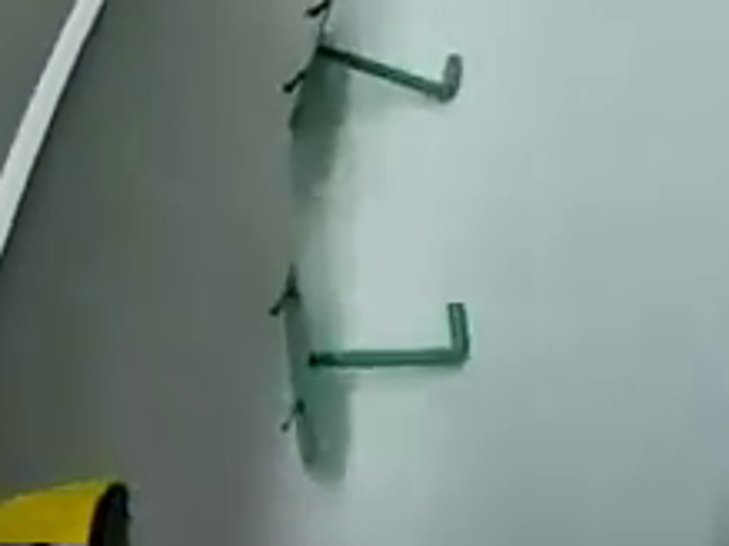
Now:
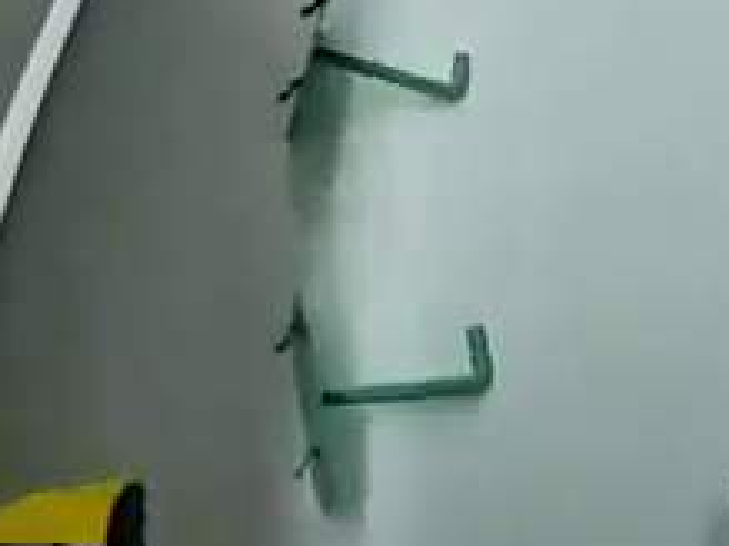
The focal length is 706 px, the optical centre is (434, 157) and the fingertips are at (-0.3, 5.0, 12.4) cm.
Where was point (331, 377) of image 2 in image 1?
[319, 343]
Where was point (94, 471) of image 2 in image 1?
[79, 469]
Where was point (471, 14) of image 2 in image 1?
[471, 21]
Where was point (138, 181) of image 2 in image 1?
[150, 160]
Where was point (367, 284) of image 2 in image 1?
[358, 265]
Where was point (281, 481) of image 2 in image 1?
[267, 436]
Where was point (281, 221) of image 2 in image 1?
[280, 201]
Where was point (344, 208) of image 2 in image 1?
[340, 195]
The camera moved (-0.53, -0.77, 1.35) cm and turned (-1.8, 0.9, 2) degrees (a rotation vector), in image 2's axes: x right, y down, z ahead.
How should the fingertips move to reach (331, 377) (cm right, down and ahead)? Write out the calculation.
In image 1: (319, 343)
Lens distortion: small
Corrected for the turn = (319, 343) rotated by (1.8, -0.9, -2) degrees = (315, 324)
Parallax in y = 324 - 377 = -53 px
Pixels from centre = 324 - 157 = 167 px
Depth = (focal length * move down - pixels from centre * move ahead) / parallax = (706 * (-0.77) - 167 * 1.35) / (-53) = (-543.62 - 225.45) / (-53) = -769.07 / (-53) = 14.5 cm
Right of the camera ≈ -2.2 cm
Down from the camera ≈ 4.7 cm
From the fingertips = (right, down, depth) - fingertips = (-2.2, 4.7, 14.5) - (-0.3, 5.0, 12.4) = (-1.9, -0.3, 2.1) cm
If I closed now, would that point be between the fingertips? no
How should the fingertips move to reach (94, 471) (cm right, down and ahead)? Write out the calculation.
In image 1: (79, 469)
Lens distortion: too large to triangulate
Estimated depth ≈ 13.3 cm
Right of the camera ≈ -7.6 cm
Down from the camera ≈ 7.0 cm
From the fingertips = (right, down, depth) - fingertips = (-7.6, 7.0, 13.3) - (-0.3, 5.0, 12.4) = (-7.3, 2.0, 0.9) cm
If I closed now, would that point be between the fingertips? no
